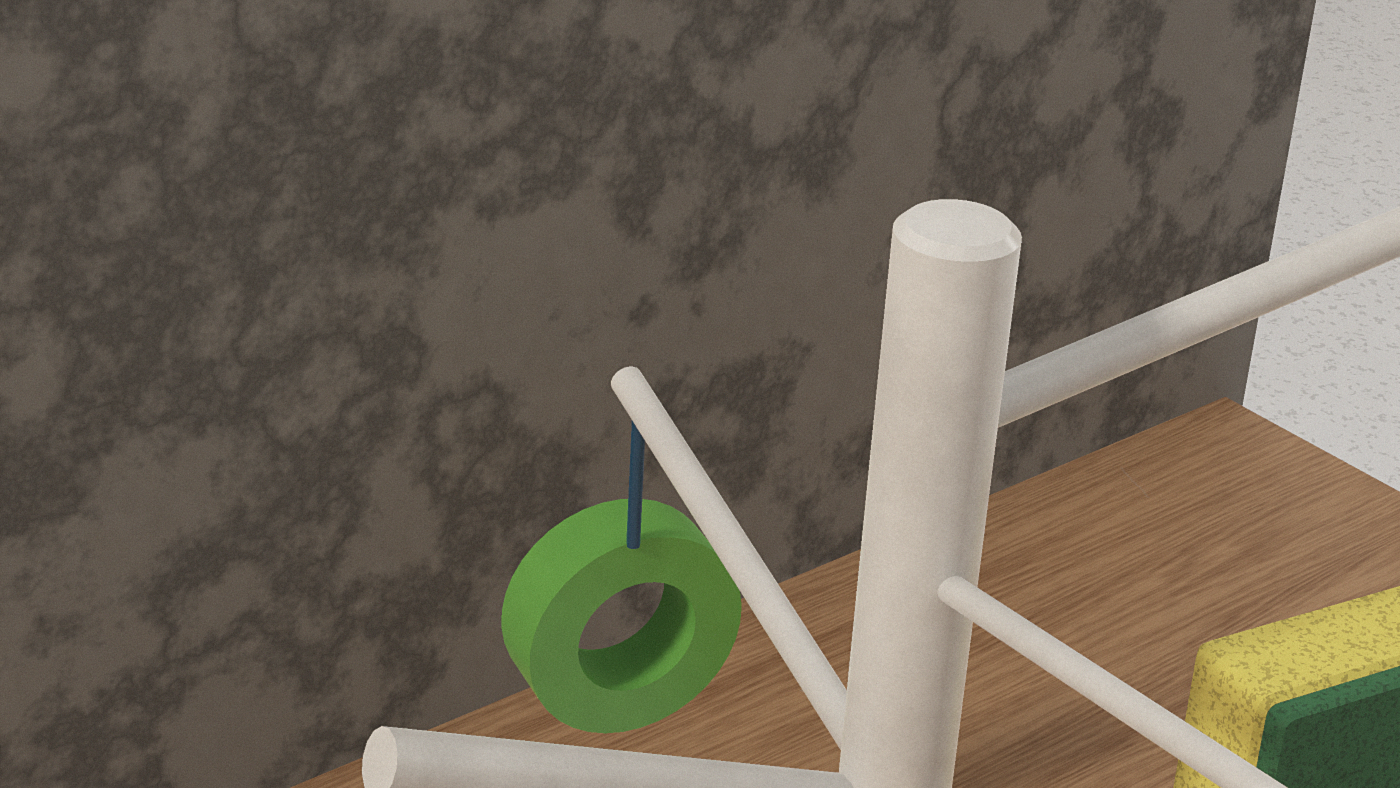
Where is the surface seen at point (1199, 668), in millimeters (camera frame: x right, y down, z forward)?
(106, 58, 539)

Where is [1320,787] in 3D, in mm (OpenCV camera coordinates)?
(130, 82, 533)

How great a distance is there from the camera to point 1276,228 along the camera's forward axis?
2.687 m

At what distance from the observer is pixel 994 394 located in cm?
46.4

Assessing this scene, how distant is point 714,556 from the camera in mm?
633

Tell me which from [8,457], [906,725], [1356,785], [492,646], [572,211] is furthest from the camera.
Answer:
[492,646]

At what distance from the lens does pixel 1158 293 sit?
92.6cm

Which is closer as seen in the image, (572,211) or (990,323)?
(990,323)

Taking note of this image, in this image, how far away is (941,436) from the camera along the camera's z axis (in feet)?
1.519

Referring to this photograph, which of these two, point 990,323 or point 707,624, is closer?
point 990,323

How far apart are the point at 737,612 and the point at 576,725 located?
0.162ft

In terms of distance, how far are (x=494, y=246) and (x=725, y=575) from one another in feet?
0.425

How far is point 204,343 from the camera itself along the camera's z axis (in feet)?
2.167

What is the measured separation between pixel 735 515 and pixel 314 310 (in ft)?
0.643

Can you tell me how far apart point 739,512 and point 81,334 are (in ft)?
0.852

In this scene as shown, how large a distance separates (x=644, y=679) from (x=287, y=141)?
16.4 cm

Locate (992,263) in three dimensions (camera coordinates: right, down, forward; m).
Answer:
(0.051, -0.023, 0.447)

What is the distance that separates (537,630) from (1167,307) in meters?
0.198

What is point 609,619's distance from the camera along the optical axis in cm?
80.8

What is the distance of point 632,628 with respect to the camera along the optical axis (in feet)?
2.681

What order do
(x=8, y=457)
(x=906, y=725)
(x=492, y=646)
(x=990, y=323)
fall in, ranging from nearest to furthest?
(x=990, y=323), (x=906, y=725), (x=8, y=457), (x=492, y=646)

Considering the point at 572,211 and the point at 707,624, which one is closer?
the point at 707,624

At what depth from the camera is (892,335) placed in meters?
0.460
